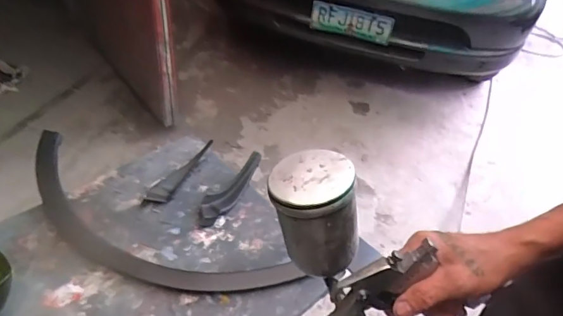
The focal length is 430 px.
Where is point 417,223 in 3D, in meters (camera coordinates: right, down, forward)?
(0.567, 0.273, 1.812)

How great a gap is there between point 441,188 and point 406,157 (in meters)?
0.21

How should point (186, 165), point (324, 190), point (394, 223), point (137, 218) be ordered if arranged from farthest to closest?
point (394, 223)
point (186, 165)
point (137, 218)
point (324, 190)

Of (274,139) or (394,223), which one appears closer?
(394,223)

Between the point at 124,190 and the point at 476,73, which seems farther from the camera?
the point at 476,73

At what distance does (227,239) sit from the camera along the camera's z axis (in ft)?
2.92

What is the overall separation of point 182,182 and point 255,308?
0.34 meters

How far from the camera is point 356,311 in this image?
41.2cm

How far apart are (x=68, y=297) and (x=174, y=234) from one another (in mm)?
218

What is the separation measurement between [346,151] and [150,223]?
4.322 feet

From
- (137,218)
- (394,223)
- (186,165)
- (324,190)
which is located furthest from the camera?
(394,223)

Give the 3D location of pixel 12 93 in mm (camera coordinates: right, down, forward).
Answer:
(-1195, -288, 1926)

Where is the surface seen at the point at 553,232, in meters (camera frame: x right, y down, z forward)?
(0.247, 0.067, 0.393)

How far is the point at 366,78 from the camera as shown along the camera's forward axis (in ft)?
7.89

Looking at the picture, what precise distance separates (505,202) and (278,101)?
45.92 inches

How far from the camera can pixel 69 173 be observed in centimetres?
164.0

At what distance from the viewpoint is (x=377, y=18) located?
1837mm

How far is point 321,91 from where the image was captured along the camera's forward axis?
2.29 meters

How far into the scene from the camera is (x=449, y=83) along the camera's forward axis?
2.14m

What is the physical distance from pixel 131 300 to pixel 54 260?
0.19m

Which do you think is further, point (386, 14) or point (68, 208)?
point (386, 14)

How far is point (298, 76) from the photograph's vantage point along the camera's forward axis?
2.36m

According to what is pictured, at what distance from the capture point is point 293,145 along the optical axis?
210.7 centimetres
